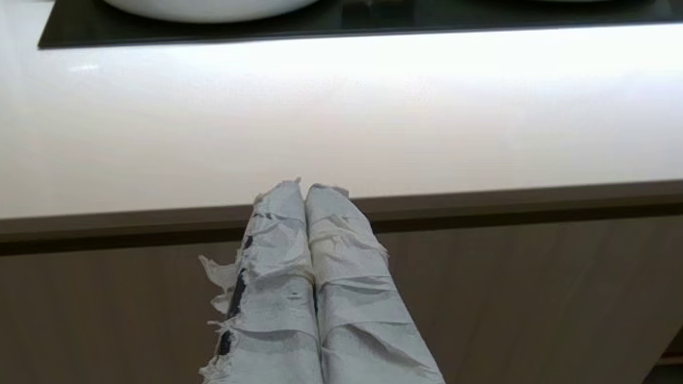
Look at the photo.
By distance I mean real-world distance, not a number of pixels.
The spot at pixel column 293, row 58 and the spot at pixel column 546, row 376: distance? 438 mm
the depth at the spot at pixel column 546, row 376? 704 mm
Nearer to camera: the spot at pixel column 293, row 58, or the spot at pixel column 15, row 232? The spot at pixel column 15, row 232
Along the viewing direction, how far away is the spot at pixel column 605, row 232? 568 mm
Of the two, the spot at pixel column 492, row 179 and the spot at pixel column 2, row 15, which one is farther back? The spot at pixel column 2, row 15
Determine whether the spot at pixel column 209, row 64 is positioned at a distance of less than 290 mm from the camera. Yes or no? No
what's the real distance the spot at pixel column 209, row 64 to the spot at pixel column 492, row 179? 310 mm
